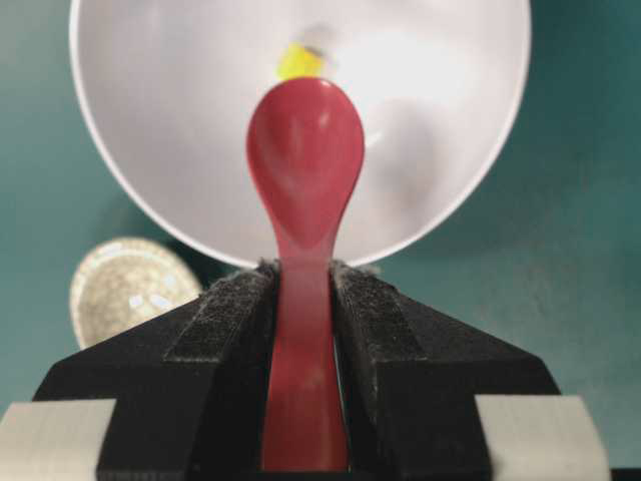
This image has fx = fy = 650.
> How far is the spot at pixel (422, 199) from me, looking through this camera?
23.0 cm
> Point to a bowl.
(180, 120)
